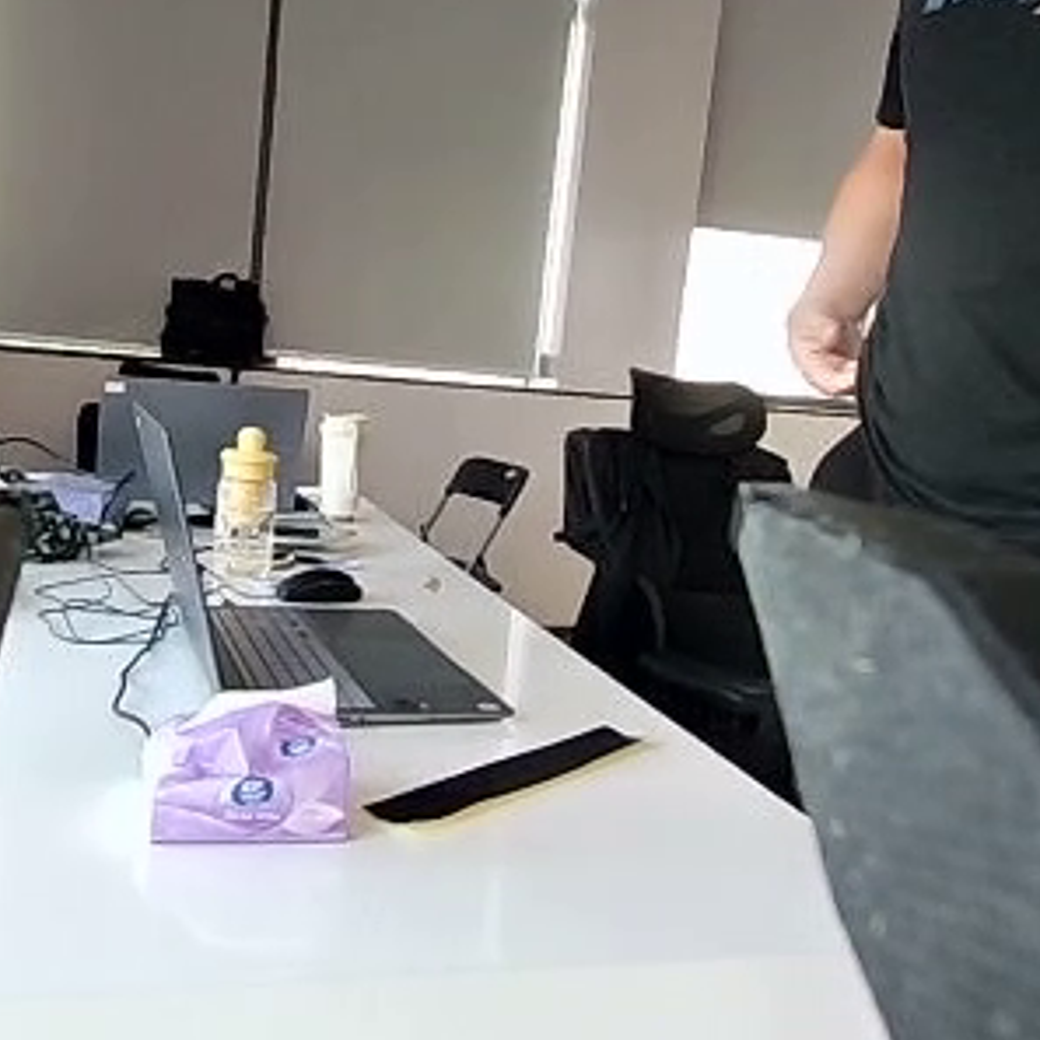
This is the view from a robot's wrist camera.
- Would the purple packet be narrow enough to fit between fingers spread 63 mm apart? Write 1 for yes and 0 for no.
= 0
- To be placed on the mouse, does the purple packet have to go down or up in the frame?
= up
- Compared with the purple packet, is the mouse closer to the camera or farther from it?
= farther
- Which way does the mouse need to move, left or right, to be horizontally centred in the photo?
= right
